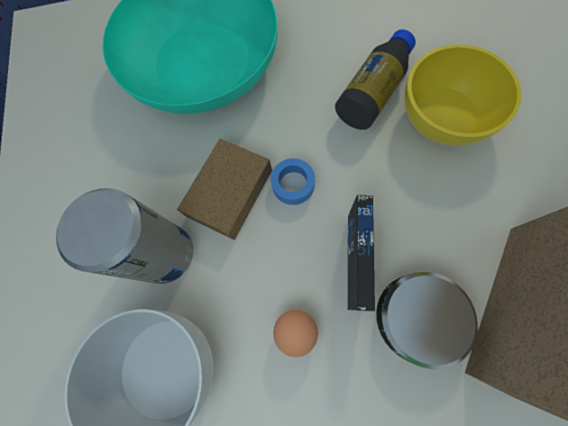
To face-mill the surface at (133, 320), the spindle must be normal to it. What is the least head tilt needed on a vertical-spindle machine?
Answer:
83 degrees
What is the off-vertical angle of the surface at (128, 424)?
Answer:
15 degrees
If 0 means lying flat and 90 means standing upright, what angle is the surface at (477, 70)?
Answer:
71 degrees
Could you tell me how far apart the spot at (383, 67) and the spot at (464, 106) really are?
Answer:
11.2 cm
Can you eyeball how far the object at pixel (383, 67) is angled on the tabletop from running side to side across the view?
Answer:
56 degrees
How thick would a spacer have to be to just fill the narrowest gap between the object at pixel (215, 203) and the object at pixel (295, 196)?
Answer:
0.6 cm
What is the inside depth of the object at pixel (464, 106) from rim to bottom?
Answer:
4.4 cm
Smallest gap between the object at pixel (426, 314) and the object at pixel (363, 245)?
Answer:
1.4 cm
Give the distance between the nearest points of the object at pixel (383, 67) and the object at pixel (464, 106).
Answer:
1.1 cm
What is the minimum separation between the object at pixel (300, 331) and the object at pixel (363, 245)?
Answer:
3.5 cm
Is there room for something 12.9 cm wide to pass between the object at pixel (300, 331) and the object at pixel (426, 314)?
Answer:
No
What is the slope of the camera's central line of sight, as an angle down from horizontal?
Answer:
73 degrees
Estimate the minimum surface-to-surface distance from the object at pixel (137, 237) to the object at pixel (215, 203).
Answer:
1.4 cm
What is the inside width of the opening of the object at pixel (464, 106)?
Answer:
10.6 cm
